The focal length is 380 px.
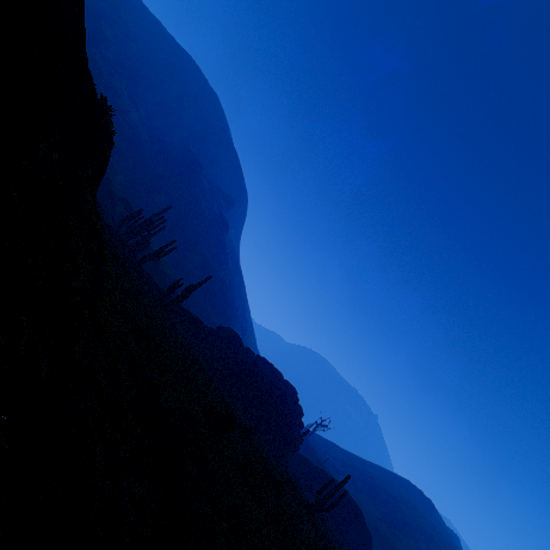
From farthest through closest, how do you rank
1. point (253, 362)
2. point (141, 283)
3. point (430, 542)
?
point (430, 542) → point (253, 362) → point (141, 283)

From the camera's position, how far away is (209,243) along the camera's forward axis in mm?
79400

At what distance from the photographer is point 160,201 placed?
6956cm

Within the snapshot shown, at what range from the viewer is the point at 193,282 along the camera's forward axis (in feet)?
222

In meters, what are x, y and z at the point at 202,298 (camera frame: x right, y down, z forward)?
(-12.40, 4.04, 67.36)

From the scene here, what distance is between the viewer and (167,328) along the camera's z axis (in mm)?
19930

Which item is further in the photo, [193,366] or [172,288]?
[172,288]

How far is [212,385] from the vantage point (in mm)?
20644

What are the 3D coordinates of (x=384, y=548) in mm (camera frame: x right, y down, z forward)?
(17021, 42055, 60136)

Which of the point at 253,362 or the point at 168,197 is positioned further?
the point at 168,197

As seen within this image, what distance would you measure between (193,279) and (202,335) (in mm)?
30638

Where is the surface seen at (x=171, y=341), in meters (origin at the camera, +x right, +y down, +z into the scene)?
(-4.37, 2.81, 16.85)

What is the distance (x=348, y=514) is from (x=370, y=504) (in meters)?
35.3

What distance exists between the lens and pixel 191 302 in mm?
64984

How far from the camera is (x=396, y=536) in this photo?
6473cm

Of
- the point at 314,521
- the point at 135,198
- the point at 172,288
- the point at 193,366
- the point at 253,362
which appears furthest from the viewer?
the point at 135,198

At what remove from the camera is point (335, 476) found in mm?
73532

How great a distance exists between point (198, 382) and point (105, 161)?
922cm

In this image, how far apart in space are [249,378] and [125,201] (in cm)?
3175

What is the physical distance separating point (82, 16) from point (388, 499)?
286 ft

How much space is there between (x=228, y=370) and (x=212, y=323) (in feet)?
112

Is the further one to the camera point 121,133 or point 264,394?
point 121,133

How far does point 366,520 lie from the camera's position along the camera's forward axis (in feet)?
205
